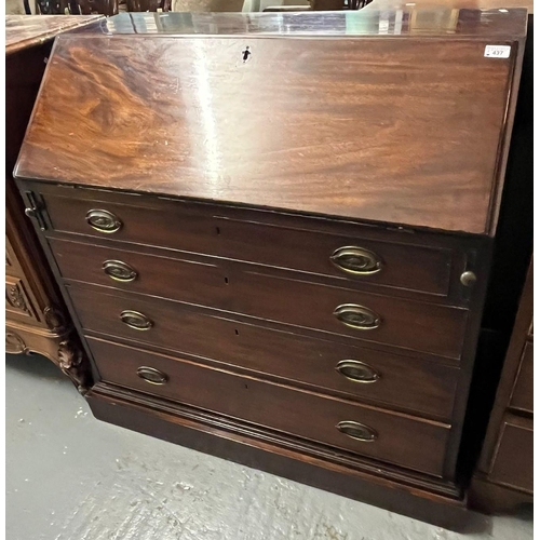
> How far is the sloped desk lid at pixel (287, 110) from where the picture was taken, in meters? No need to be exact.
Roughly 1.62 m.
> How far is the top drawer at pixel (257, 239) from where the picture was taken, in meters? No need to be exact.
Roughly 1.62 m.
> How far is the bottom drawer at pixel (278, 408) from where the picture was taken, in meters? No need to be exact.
Roughly 1.92 m.
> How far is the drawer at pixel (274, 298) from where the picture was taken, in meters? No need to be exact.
Roughly 1.69 m.
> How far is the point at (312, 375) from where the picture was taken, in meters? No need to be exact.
Roughly 1.80 m.
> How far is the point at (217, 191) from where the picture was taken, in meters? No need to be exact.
Roughly 1.59 m.
